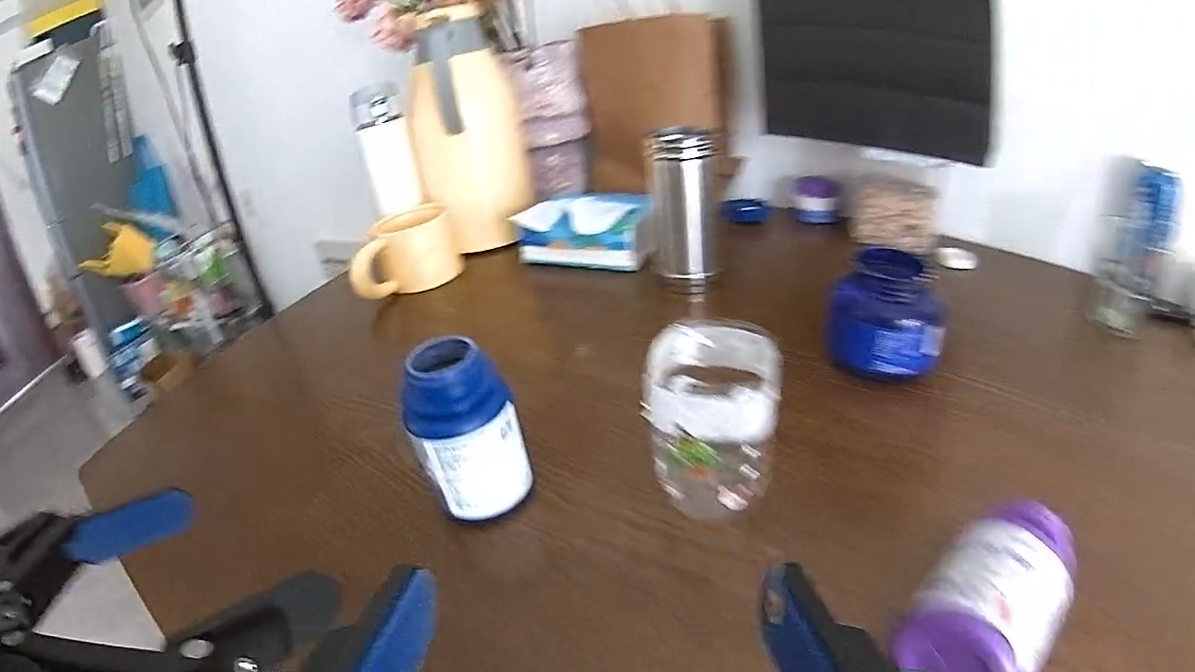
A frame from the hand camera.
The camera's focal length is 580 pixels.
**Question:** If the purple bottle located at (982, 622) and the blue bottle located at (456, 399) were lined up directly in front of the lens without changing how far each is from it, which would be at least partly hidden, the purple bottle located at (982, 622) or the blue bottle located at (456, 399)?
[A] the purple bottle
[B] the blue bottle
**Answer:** [B]

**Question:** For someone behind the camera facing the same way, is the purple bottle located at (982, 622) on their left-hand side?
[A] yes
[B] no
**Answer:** [B]

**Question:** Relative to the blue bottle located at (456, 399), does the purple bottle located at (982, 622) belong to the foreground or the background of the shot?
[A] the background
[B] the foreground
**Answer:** [B]

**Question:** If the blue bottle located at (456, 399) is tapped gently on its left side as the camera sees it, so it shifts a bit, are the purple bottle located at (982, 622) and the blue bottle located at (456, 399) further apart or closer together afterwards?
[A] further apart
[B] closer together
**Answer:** [B]

